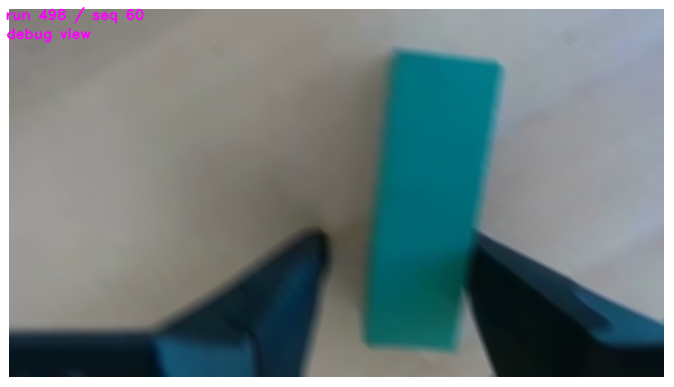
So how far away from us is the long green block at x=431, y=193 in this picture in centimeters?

It's about 8.8 cm away.

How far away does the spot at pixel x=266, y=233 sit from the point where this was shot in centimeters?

10.5 cm from the camera.

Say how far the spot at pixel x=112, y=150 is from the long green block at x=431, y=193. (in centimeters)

It comes to 7.8 cm.

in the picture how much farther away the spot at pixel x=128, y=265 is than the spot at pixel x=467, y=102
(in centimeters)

Looks like 2.5 cm.

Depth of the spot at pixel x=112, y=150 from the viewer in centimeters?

10.1 cm or so.

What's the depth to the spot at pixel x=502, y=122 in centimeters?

Close to 9.7 cm.

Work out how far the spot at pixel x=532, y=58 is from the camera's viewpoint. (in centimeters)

I'd say 9.3 cm.

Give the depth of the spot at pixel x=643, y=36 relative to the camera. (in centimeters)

Roughly 9.1 cm from the viewpoint.

